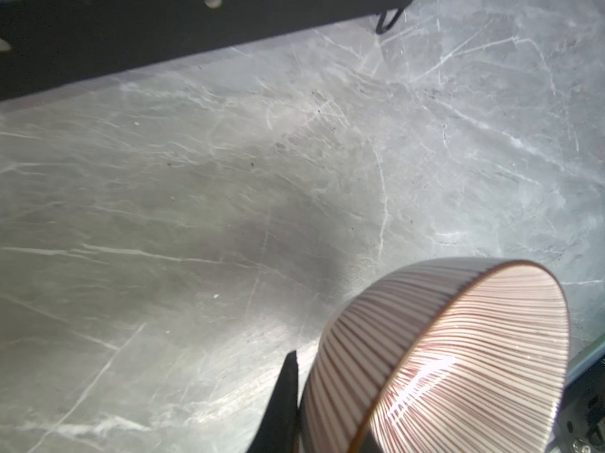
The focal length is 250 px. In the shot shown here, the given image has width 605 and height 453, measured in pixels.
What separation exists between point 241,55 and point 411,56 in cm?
14.7

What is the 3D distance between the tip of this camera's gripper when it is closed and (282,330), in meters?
0.100

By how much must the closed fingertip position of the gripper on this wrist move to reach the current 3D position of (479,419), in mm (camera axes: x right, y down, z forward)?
(79, 35, 21)

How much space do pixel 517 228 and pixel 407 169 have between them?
12.7 cm

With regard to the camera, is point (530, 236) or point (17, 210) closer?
point (17, 210)

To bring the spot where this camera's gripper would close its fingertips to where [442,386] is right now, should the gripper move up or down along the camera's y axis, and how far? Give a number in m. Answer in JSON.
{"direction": "down", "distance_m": 0.025}

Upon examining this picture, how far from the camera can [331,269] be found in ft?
0.654

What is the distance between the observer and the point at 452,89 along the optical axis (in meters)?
0.226

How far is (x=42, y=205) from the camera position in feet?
0.546

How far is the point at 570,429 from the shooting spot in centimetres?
23.6

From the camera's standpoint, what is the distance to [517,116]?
23.9cm

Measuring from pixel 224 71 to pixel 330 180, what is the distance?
4.28 inches

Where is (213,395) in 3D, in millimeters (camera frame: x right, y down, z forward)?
(-61, 109, 181)

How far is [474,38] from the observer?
9.17 inches

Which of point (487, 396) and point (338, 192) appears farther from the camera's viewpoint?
point (338, 192)

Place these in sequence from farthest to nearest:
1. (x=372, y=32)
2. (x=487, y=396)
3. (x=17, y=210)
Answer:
(x=372, y=32) > (x=17, y=210) > (x=487, y=396)

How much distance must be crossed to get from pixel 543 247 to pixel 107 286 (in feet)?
1.213

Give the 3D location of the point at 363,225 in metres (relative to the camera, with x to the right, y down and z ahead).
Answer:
(0.050, -0.001, 0.205)

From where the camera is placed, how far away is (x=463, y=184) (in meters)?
0.225

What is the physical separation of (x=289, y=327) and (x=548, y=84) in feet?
1.120

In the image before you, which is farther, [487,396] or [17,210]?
[17,210]

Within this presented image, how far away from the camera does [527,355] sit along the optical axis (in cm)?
10.8

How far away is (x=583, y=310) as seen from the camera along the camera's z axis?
24.6 centimetres

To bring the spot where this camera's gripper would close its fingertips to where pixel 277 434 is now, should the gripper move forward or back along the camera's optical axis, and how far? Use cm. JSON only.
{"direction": "back", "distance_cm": 3.5}

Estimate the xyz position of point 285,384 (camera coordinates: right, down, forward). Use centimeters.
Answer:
(-0.5, 4.3, 7.5)

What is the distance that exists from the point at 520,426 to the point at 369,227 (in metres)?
0.134

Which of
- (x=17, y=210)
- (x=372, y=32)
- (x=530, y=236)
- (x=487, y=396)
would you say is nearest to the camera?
(x=487, y=396)
